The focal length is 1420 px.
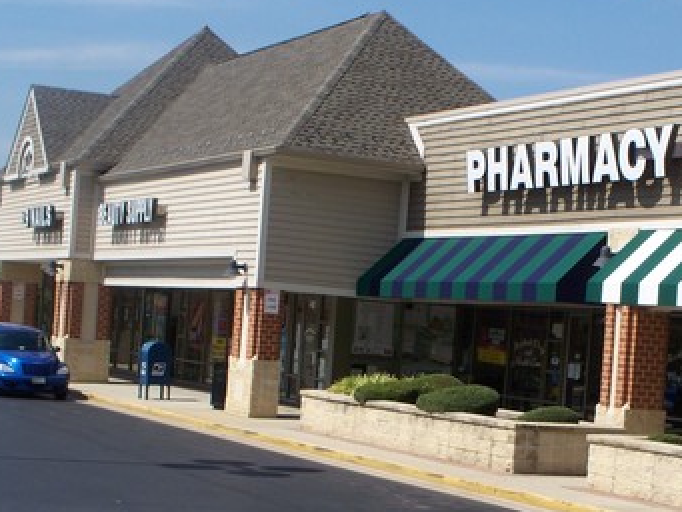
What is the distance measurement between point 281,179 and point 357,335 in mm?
4446

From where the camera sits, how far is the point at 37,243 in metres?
44.4

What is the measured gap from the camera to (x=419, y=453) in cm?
2353

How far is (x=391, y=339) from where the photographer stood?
32901 mm

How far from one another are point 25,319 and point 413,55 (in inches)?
813

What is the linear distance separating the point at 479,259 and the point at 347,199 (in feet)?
15.1

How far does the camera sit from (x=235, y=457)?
22445 millimetres

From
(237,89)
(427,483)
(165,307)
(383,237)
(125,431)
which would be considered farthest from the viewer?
(165,307)

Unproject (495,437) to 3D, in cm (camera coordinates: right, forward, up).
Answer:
(234, 2142, -276)

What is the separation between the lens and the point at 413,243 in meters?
30.7

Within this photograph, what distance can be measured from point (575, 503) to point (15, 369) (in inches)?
729

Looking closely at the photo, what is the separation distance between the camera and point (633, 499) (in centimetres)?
1864

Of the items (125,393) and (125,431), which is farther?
(125,393)

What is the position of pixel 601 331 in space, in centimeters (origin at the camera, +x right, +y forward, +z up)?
(510, 2748, -147)

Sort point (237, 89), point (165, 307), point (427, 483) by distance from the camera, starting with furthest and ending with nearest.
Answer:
point (165, 307), point (237, 89), point (427, 483)

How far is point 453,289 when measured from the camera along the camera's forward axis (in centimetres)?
2716

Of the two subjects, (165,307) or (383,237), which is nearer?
(383,237)

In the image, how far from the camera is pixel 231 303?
39419 mm

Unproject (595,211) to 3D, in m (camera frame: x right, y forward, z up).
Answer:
(4.57, 25.28, 0.82)

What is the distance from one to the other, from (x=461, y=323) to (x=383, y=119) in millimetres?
4892

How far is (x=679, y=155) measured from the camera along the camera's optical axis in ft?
75.8

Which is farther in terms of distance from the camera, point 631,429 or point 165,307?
point 165,307

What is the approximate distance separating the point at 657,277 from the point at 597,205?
3469 mm
